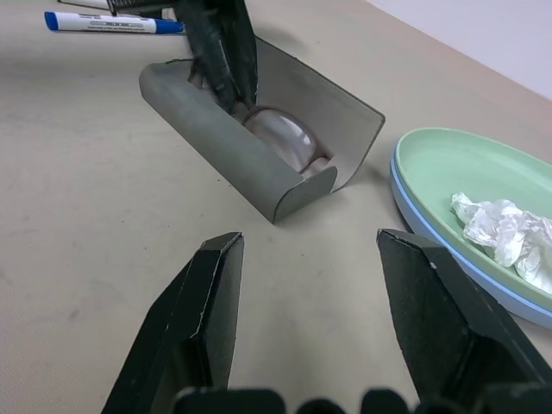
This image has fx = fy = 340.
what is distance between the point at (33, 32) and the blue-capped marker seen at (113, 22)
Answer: 0.068m.
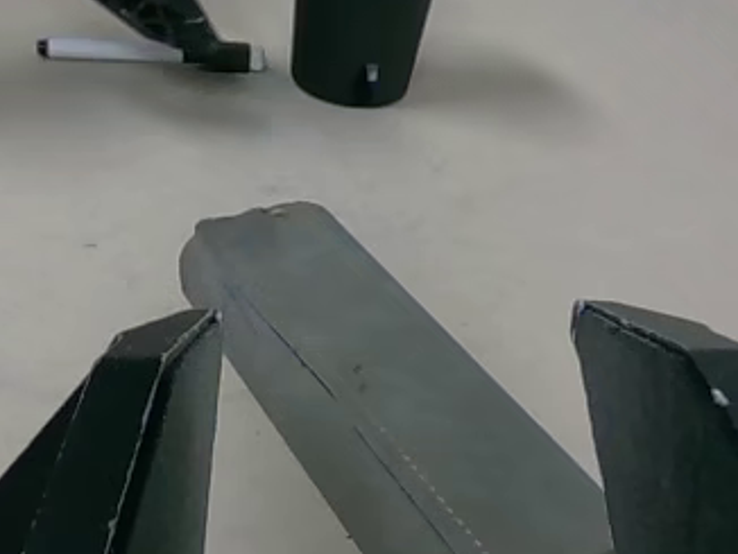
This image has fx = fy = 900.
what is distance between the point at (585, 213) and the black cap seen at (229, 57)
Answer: 0.181m.
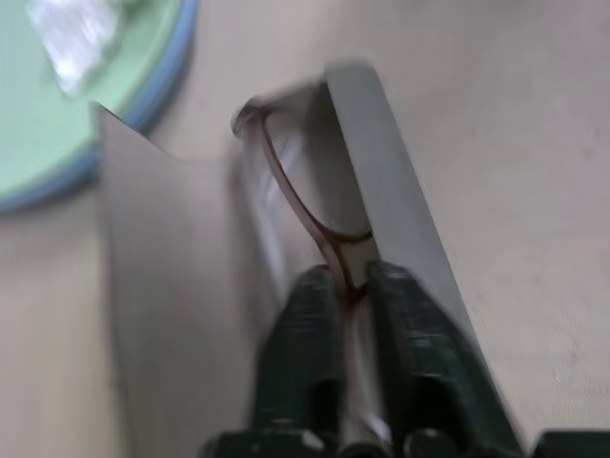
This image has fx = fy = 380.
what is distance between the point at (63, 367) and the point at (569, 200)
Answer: 0.191m.
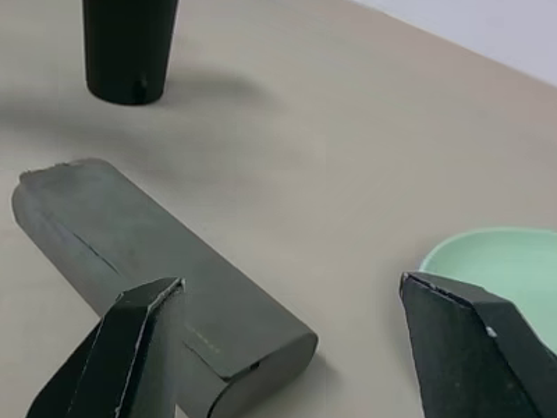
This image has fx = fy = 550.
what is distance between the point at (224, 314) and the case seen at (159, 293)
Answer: 0.117m.
